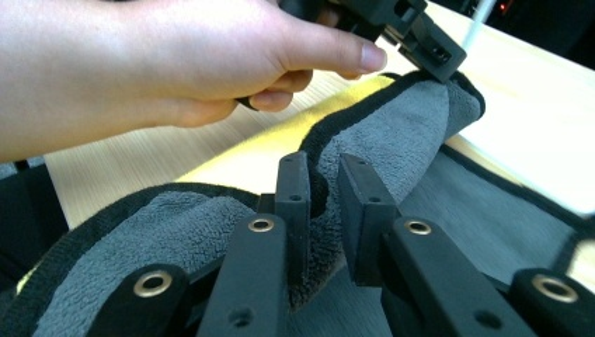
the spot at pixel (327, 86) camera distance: 0.314 m
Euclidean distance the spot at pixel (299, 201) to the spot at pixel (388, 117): 0.114 m
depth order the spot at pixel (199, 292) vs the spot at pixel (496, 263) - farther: The spot at pixel (496, 263)
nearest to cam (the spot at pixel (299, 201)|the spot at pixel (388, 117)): The spot at pixel (299, 201)
